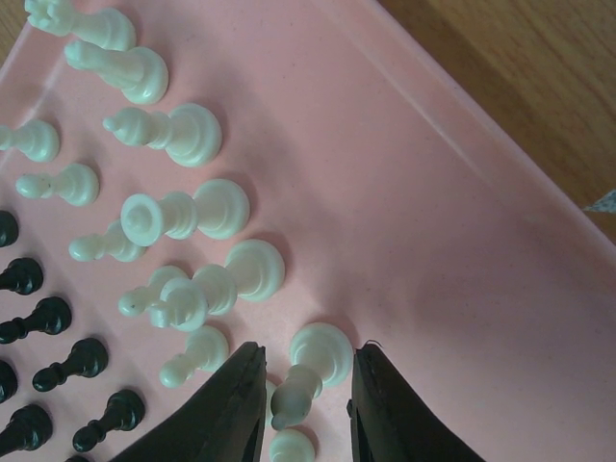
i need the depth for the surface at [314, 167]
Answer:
Roughly 11.1 centimeters.
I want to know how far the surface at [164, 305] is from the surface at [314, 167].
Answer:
Roughly 5.6 centimeters.
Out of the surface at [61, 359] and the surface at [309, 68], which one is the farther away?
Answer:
The surface at [61, 359].
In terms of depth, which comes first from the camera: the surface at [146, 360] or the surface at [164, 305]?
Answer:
The surface at [164, 305].
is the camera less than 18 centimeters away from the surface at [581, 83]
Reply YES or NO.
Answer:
YES.
